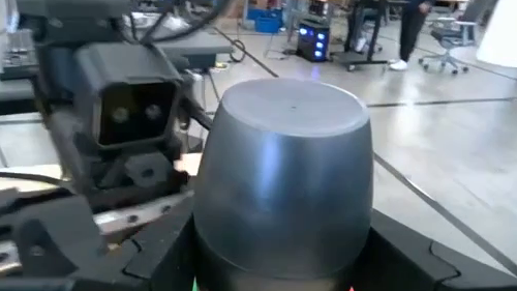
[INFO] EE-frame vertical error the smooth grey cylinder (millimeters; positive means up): 26
